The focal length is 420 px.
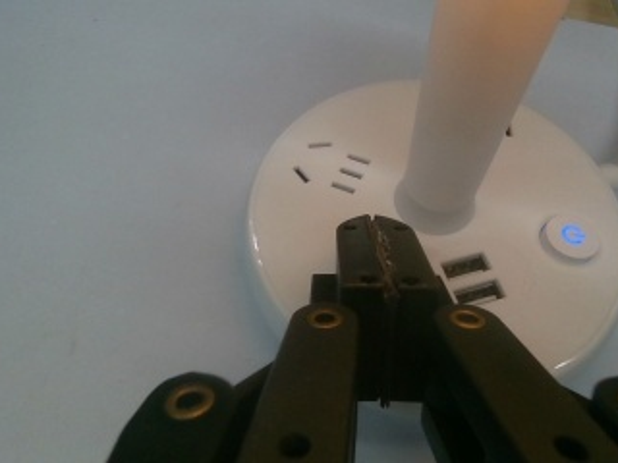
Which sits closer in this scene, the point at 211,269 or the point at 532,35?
the point at 532,35

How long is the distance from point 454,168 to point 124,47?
0.195m

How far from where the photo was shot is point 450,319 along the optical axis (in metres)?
0.072

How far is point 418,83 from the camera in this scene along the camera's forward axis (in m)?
0.155

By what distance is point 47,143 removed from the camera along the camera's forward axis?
18.8cm

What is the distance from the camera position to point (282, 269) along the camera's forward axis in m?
0.119

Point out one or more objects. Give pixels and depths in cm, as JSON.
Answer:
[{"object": "blue-lit power button", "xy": [570, 236], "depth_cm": 11.6}, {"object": "stem", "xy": [472, 107], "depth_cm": 8.2}]

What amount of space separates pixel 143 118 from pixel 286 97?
66 mm

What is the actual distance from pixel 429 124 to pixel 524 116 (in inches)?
2.77

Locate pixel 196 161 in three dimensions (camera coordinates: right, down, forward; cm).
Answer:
(-4.7, -3.0, 17.9)

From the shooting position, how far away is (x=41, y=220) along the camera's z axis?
167mm

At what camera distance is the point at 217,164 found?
17.8 cm

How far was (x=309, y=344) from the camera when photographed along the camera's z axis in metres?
0.067

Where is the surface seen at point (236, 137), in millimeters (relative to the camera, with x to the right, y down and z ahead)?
(-31, -41, 185)

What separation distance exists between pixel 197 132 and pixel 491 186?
0.411 feet

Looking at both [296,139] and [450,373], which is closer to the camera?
[450,373]

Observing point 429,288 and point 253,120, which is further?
point 253,120

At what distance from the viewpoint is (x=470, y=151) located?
0.095 m
